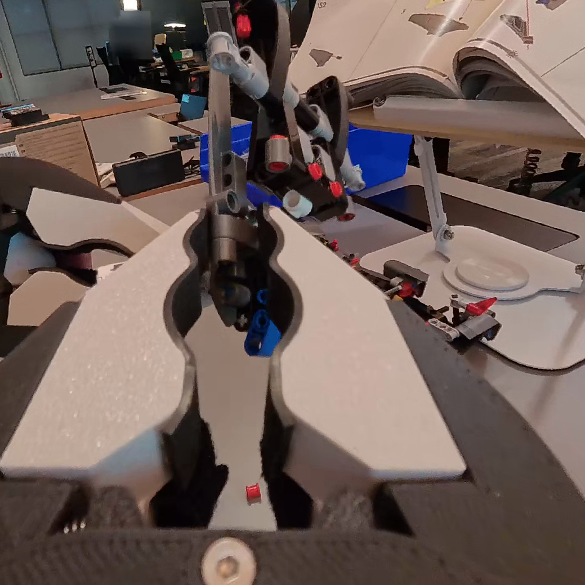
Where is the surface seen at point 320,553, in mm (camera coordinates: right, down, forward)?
(2, 28, 54)

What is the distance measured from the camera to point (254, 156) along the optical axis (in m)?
0.148

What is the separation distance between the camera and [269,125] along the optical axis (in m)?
0.147

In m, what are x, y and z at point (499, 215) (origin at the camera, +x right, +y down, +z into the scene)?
(0.256, -0.106, 0.612)

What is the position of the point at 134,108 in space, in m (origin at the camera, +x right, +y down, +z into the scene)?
(-0.678, -0.793, 1.788)

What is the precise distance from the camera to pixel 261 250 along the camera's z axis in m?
0.130

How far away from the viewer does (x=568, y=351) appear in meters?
0.380

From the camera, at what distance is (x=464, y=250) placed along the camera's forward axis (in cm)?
52.1

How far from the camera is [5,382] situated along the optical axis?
71 millimetres

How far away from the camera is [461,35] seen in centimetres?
35.6

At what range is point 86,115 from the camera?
171.9 cm

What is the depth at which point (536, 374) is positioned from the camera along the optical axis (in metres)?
0.368
